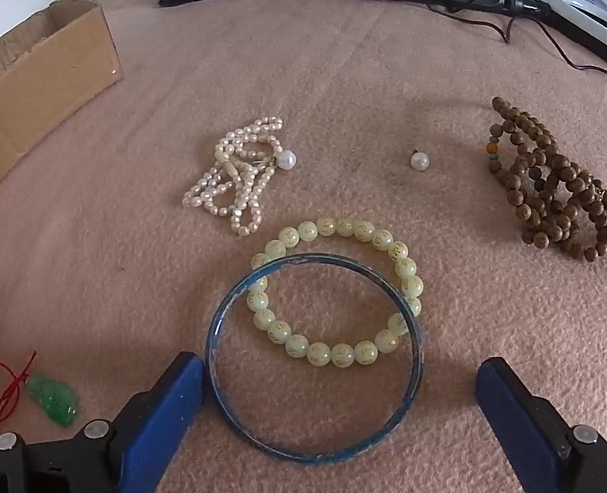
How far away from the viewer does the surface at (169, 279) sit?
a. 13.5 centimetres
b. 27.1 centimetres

a

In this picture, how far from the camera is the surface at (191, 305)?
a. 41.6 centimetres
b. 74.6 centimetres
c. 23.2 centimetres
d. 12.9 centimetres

d

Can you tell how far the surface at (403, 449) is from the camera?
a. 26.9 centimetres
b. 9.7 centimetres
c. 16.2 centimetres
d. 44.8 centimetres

b

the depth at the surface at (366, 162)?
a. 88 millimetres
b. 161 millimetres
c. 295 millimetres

b

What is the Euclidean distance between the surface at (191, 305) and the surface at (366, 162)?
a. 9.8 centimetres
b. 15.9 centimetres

a

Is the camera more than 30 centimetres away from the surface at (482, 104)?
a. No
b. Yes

a

